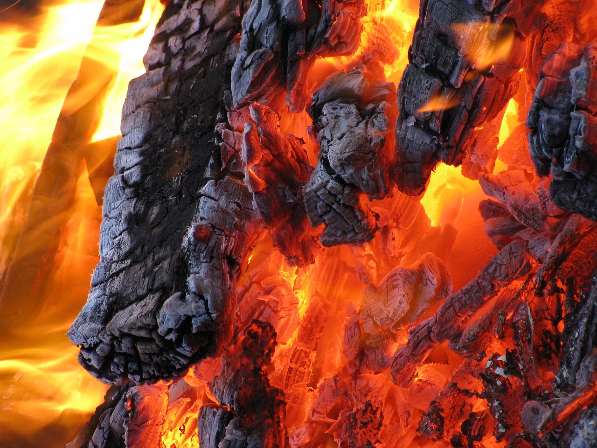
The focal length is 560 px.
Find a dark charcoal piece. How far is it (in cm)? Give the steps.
Pixel: (350, 152)
Edge pixels: (339, 243), (361, 64)
Apparent size = √((361 − 339)² + (243 − 64)²) = 180 px
Actual size ≈ 12.0 cm
Depth = focal length × actual size / apparent size = 560 × 12.0 / 180 = 37.3 cm
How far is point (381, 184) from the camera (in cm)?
35.9
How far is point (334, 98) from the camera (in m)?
0.387
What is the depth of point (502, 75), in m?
0.332
